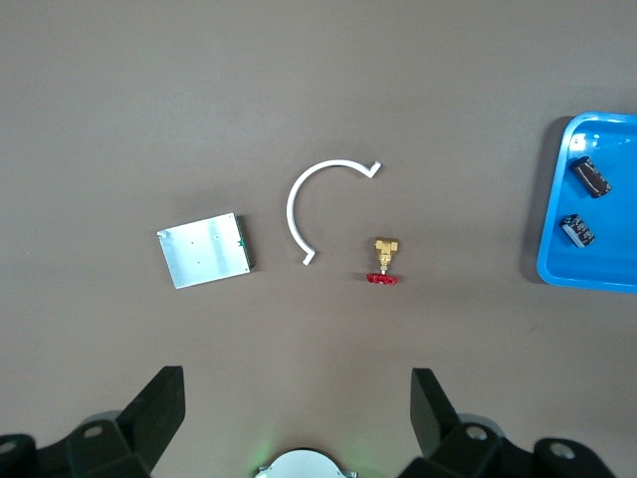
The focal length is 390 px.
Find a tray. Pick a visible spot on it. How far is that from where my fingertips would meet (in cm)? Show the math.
Where the fingertips would meet: at (297, 389), depth: about 16.4 cm
Tray: at (604, 136), depth: about 58.8 cm
Forward = object depth - fingertip depth = 58.8 - 16.4 = 42.4 cm
Right of the fingertips: about 44.5 cm
Down from the fingertips: about -22.6 cm
Distance = sqrt(forward^2 + right^2 + down^2) = sqrt(42.4^2 + 44.5^2 + (-22.6)^2) = 65.5 cm
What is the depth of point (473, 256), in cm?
63.5
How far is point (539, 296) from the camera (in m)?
0.643
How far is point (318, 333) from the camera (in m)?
0.674
